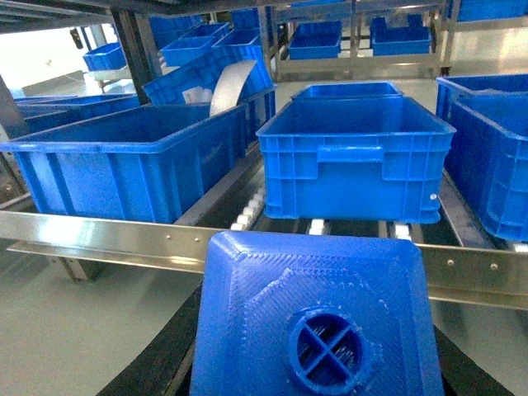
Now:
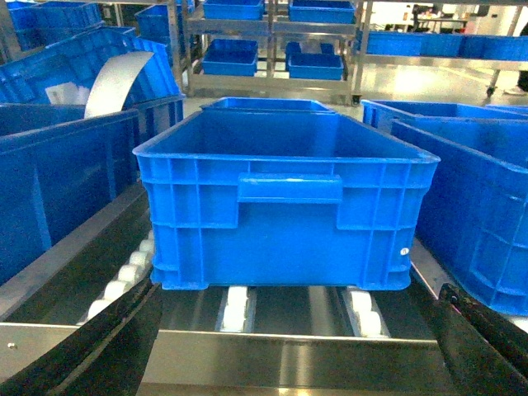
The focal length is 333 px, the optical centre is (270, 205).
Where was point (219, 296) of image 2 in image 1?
[306, 225]
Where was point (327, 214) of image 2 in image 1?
[375, 170]
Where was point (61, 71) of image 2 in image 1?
[193, 79]
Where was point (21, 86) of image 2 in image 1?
[167, 91]
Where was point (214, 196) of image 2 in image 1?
[303, 159]
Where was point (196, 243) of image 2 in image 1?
[292, 189]
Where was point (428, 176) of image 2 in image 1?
[447, 143]
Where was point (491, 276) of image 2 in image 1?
[497, 213]
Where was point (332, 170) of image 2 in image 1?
[377, 141]
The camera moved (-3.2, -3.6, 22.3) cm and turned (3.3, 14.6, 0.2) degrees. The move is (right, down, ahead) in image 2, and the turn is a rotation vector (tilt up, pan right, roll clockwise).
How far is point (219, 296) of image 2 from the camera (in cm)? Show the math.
In image 1: (306, 225)
Lens distortion: small
Corrected for the turn = (306, 225) rotated by (-3.3, -14.6, -0.2) degrees = (221, 245)
Disparity in y = 245 - 296 = -51 px
Pixels from centre = 245 - 205 = 40 px
Depth = (focal length * move down - pixels from centre * move ahead) / disparity = (333 * (-3.6) - 40 * 22.3) / (-51) = (-1198.8 - 892) / (-51) = -2090.8 / (-51) = 41.0 cm
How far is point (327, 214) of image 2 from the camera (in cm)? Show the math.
In image 1: (375, 170)
Lens distortion: small
Corrected for the turn = (375, 170) rotated by (-3.3, -14.6, -0.2) degrees = (287, 190)
Disparity in x = 287 - 327 = -40 px
Pixels from centre = 287 - 270 = 17 px
Depth = (focal length * move right - pixels from centre * move ahead) / disparity = (333 * (-3.2) - 17 * 22.3) / (-40) = (-1065.6 - 379.1) / (-40) = -1444.7 / (-40) = 36.1 cm
